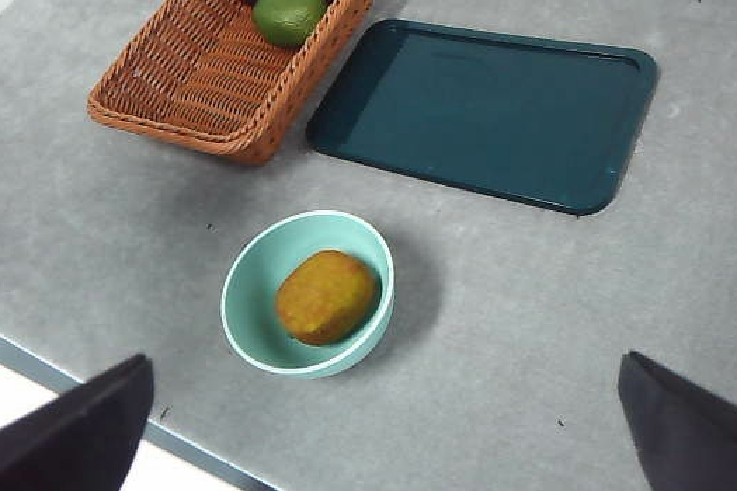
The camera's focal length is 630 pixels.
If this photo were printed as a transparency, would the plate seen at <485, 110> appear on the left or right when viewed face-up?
right
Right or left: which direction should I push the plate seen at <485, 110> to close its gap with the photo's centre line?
left
